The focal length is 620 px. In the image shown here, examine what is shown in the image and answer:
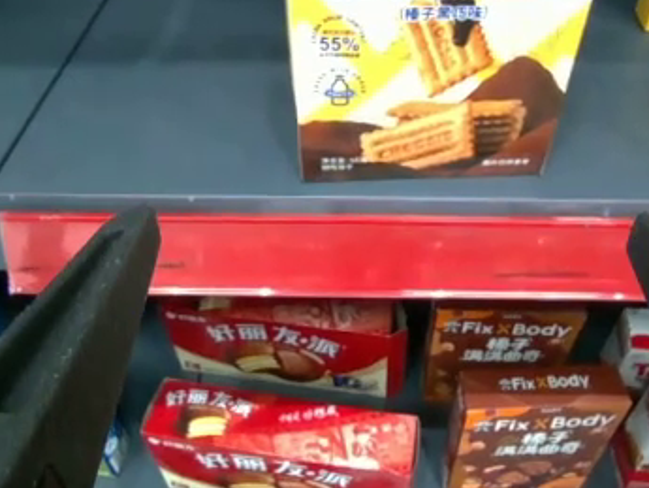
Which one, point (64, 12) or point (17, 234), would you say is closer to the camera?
point (17, 234)

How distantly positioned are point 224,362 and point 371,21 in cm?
50.5

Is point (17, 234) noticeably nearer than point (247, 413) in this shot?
Yes

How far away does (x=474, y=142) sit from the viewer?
0.925 feet

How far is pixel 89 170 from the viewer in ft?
1.033

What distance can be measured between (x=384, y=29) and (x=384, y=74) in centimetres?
2.0

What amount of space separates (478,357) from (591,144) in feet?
1.073

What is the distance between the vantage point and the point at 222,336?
0.647 metres

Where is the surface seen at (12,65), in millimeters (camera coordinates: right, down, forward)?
(-193, -110, 390)

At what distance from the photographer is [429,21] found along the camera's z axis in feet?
0.785

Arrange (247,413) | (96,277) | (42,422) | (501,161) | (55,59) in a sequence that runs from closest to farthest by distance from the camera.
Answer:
(42,422) < (96,277) < (501,161) < (55,59) < (247,413)

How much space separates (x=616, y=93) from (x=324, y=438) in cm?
35.2

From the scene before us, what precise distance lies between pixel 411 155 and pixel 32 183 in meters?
0.185

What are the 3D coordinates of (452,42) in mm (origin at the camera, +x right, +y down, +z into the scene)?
(51, -81, 245)

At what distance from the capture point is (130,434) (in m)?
0.666

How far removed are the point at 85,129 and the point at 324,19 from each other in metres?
0.166

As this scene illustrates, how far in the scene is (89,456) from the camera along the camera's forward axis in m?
0.090

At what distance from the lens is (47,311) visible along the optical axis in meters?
0.092

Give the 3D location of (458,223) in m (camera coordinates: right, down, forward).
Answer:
(0.062, -0.010, 0.285)

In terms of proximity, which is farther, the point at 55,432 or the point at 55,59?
the point at 55,59

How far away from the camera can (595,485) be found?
59.0 cm

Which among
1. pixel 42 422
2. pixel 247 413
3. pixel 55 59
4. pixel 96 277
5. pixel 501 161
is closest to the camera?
pixel 42 422

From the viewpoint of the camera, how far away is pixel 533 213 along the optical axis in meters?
0.287
